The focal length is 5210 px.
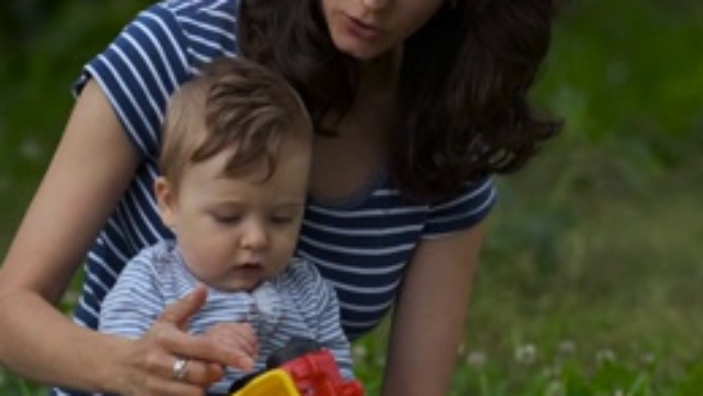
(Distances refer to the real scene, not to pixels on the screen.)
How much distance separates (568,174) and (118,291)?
290 inches

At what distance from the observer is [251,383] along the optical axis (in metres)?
6.88

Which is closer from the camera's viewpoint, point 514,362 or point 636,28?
point 514,362

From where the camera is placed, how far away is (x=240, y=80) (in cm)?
721

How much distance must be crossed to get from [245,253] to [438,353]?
1.01 m

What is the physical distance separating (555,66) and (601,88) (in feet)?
0.75

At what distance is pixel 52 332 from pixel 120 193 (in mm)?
522

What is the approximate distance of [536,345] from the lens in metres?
11.7

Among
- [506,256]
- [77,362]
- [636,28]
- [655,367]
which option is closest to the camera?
[77,362]

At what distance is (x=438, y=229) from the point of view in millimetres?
8076

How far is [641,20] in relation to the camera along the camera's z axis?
21827 mm

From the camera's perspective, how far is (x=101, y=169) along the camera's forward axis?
7.56 m

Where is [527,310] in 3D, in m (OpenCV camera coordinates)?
(0.45, 0.29, 13.21)

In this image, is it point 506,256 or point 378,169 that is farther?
point 506,256

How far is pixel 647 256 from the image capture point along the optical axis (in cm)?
1485

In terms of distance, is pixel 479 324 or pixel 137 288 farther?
pixel 479 324

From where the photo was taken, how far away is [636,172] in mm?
16357

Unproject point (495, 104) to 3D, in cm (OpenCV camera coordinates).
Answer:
(21, -14, 770)

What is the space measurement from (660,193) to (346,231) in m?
9.45

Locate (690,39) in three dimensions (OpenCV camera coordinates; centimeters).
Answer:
(137, -64, 2107)

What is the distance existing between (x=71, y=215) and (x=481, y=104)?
0.63m

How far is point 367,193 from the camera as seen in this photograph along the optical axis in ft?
25.8

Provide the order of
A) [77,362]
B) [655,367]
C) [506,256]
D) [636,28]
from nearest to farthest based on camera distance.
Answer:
[77,362] → [655,367] → [506,256] → [636,28]
